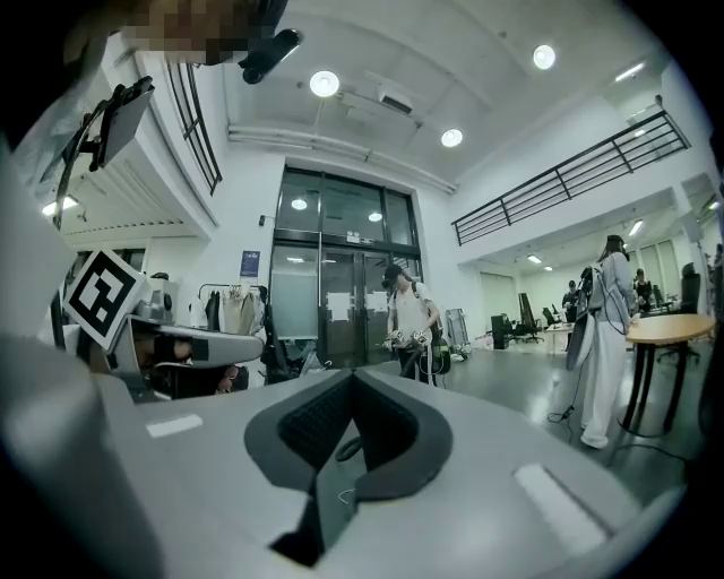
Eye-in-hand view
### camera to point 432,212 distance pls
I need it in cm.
429.8 centimeters

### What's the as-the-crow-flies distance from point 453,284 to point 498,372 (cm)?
243.9 centimeters

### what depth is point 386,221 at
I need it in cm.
405.6 centimeters

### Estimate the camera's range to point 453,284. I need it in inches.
160.3 inches

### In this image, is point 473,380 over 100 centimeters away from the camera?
yes

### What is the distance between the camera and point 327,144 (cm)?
313.8 centimeters

